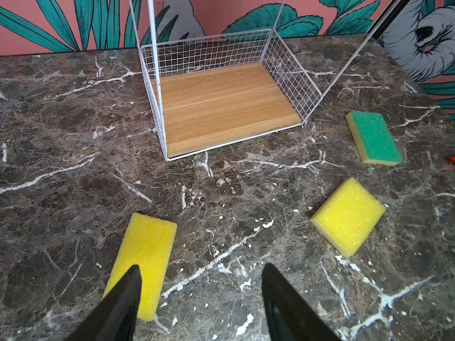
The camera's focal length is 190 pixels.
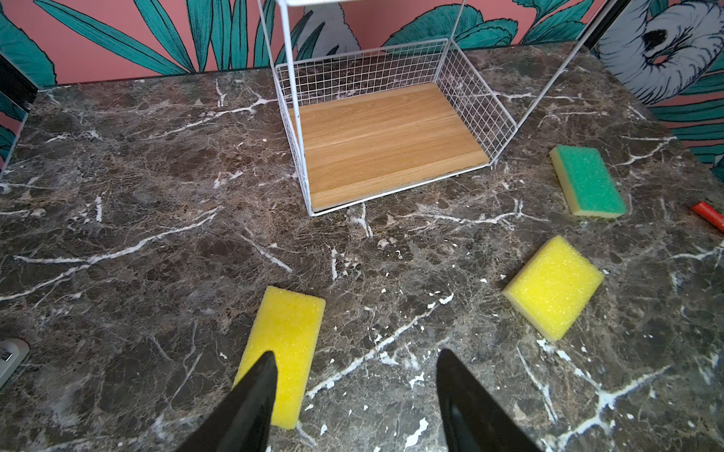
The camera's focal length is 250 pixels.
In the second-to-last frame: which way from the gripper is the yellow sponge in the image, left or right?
right
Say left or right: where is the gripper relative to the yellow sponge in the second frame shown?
left
